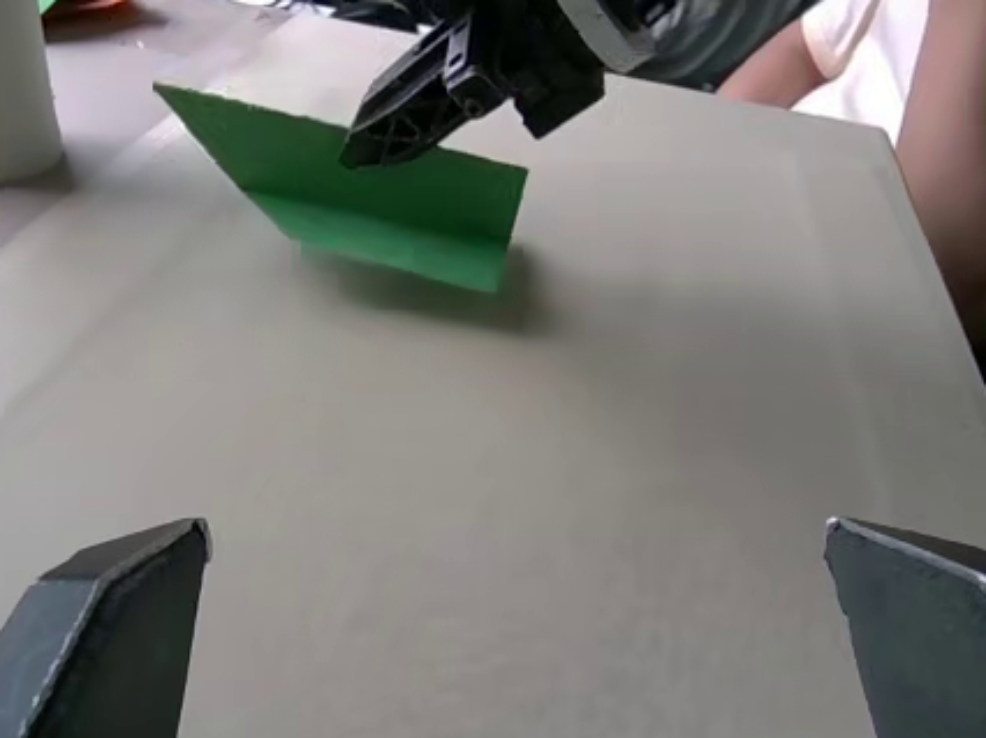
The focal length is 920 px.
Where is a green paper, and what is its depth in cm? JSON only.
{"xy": [436, 216], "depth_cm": 36.8}
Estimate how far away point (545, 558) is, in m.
0.260
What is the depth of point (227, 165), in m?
0.364
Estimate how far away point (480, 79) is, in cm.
28.2
